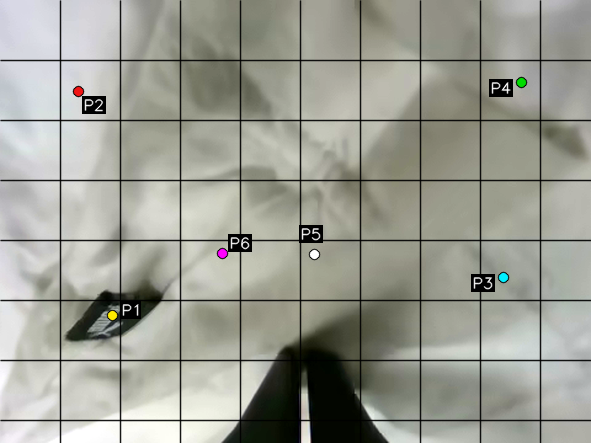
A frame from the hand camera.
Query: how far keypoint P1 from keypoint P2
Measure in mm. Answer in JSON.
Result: {"estimate_mm": 64}
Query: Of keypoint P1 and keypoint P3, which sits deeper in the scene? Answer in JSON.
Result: {"estimate": "keypoint P1"}
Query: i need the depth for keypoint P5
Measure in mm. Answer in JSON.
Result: {"estimate_mm": 89}
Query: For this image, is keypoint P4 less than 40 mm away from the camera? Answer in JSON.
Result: {"estimate": false}
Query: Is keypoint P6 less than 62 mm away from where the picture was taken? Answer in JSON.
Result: {"estimate": false}
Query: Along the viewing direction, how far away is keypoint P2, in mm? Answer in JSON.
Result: {"estimate_mm": 91}
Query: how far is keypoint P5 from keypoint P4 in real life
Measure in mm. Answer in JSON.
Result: {"estimate_mm": 51}
